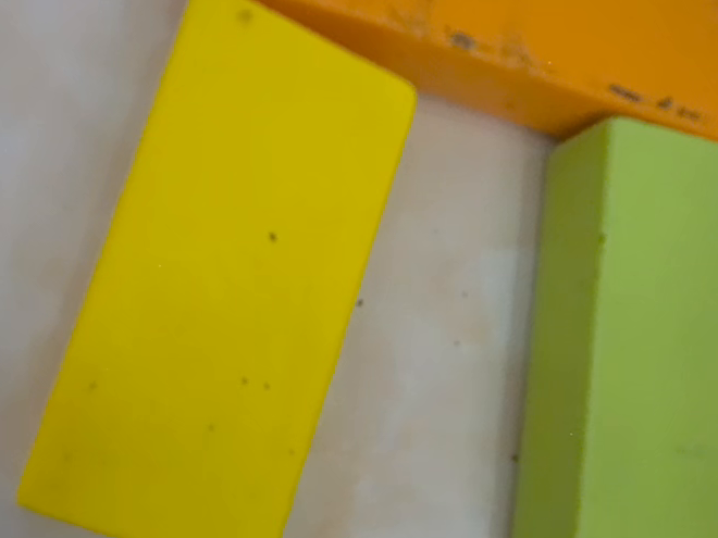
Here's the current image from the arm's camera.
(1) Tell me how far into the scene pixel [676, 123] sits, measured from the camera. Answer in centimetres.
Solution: 11.1 cm
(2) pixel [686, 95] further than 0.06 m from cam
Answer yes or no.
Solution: Yes
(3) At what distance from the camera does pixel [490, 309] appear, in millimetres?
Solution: 112 mm
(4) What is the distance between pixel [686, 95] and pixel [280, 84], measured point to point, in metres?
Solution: 0.058 m
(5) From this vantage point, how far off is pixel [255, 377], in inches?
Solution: 3.2 in
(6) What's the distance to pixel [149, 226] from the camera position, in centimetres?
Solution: 8.1 cm
